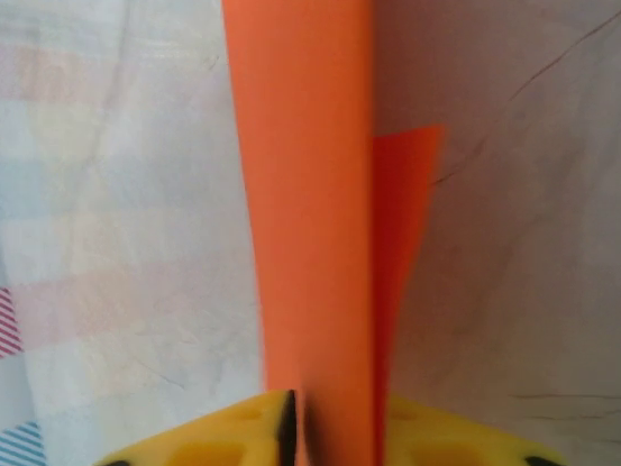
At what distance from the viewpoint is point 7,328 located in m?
0.571

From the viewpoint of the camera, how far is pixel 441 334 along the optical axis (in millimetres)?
101

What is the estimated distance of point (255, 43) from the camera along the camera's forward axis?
120mm

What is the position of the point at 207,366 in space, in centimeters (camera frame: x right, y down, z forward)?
(-4.4, 5.7, 18.7)

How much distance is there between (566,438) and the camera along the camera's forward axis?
0.271 ft

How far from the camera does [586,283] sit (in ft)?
0.253

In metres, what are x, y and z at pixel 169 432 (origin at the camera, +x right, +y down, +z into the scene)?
(-0.023, 0.032, 0.070)

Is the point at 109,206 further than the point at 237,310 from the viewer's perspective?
Yes

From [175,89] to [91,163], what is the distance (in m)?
0.112

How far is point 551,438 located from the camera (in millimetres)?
85

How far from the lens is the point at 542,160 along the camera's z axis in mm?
80

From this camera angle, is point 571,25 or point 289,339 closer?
point 571,25

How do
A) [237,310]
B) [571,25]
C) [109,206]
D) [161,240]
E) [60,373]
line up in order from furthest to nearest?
[60,373]
[109,206]
[161,240]
[237,310]
[571,25]

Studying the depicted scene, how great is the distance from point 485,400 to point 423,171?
5.2cm

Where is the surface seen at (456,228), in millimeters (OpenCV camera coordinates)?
(32, -1, 95)

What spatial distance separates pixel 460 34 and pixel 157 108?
139 millimetres

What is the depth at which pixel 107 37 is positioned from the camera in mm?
220

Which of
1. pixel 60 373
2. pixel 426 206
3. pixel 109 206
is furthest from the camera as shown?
pixel 60 373

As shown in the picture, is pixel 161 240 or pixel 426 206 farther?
pixel 161 240

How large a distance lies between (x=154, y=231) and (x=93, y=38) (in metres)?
0.111

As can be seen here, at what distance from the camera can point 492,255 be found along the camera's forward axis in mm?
90

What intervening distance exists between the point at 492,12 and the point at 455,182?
3.3cm

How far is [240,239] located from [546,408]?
0.106m
